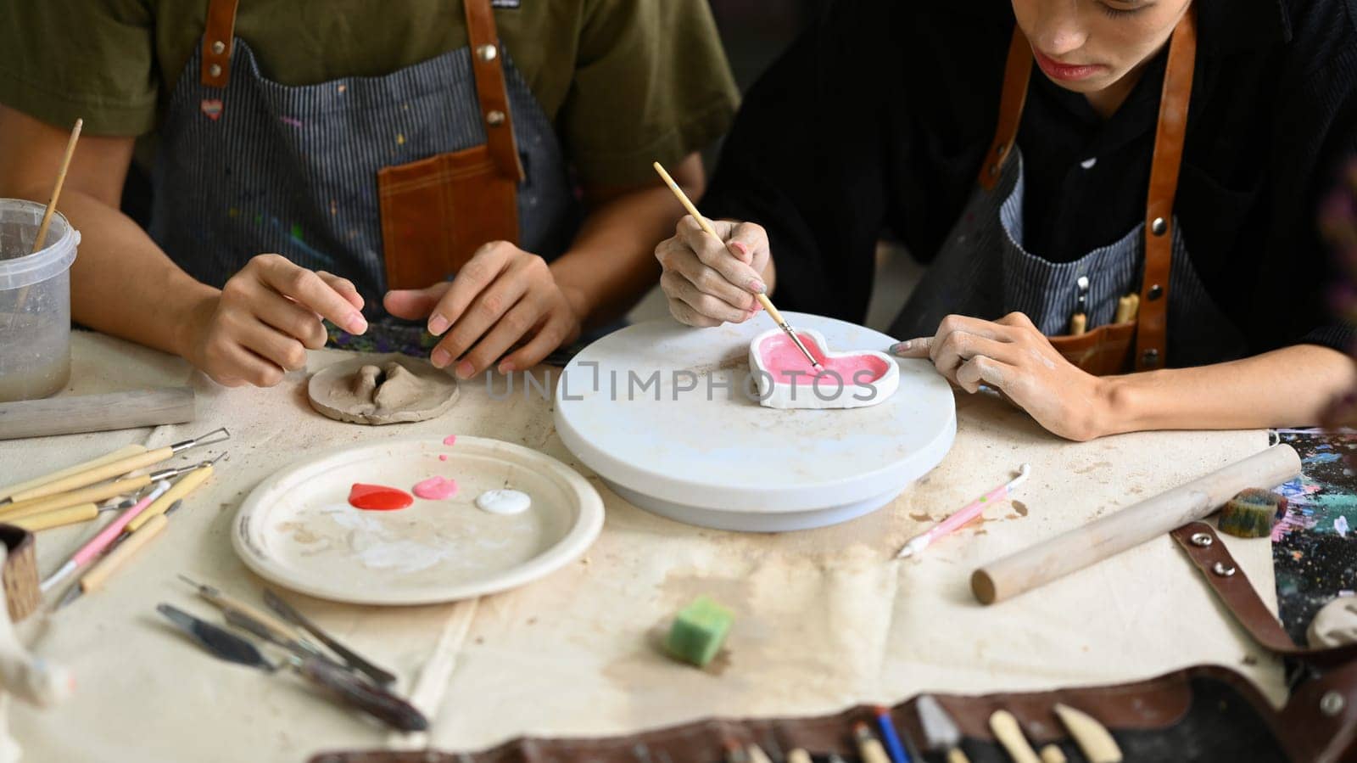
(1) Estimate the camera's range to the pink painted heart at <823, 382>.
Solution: 44.2 in.
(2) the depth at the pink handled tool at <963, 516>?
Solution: 42.5 in.
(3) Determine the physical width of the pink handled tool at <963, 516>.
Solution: 0.3 in.
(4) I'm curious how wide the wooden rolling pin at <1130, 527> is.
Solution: 0.9 in.
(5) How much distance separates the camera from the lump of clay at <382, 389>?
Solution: 46.6 in.
